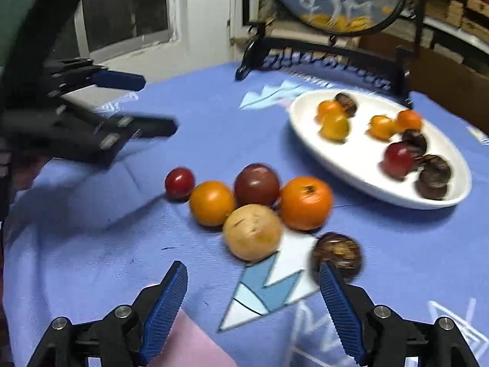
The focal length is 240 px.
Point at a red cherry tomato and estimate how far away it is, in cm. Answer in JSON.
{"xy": [180, 179], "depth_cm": 20.3}
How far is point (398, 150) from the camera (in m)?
0.216
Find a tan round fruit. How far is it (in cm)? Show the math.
Location: (253, 230)
Edges: (227, 245), (279, 219)
Apparent span = sqrt((279 - 227)^2 + (245 - 219)^2) = 58 px
True span: about 4.1 cm
Distance = focal length * true span / apparent span = 240 * 4.1 / 58 = 17.0 cm
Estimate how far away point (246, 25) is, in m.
0.424
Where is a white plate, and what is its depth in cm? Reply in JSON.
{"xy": [354, 160], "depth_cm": 25.3}
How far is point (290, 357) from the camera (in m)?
0.125
